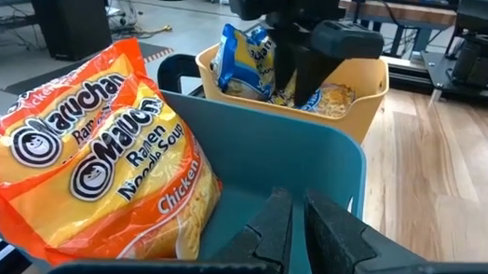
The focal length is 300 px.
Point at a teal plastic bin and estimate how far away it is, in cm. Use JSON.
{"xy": [269, 150], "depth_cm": 23.7}
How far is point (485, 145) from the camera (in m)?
0.372
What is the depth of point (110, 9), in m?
3.870
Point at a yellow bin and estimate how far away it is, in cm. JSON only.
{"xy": [360, 73], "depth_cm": 33.8}
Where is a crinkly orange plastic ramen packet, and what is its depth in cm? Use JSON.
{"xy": [120, 203], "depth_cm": 15.1}
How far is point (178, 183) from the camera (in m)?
0.185
